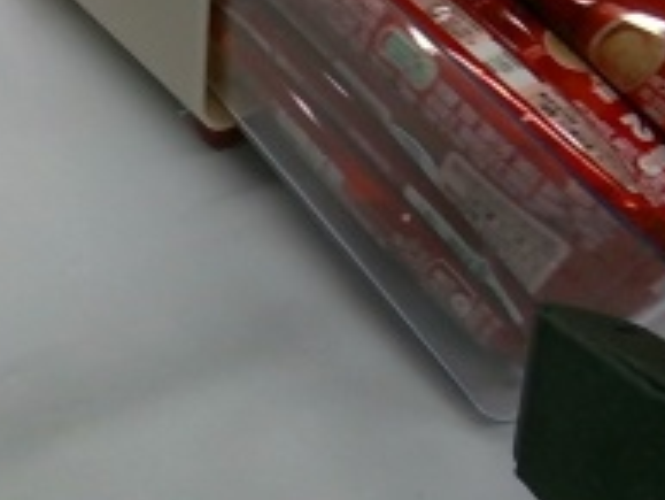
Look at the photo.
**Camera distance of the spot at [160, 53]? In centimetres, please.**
Approximately 19.0 centimetres.

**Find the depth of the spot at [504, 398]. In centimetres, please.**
Approximately 14.9 centimetres.

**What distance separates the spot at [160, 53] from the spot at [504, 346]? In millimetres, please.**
Approximately 111 millimetres.

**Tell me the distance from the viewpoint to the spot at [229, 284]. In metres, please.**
Approximately 0.177 metres.

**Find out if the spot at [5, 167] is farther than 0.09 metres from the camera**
Yep.

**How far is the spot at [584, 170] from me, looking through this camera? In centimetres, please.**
Approximately 12.1 centimetres.

